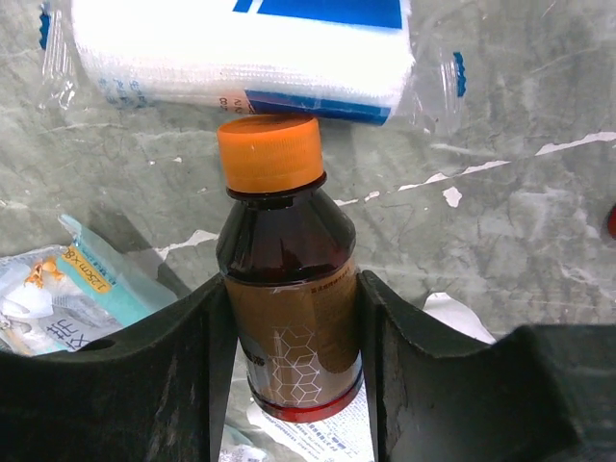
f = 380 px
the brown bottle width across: 40 millimeters
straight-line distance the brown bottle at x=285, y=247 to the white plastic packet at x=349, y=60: 51 millimeters
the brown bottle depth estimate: 103 millimeters
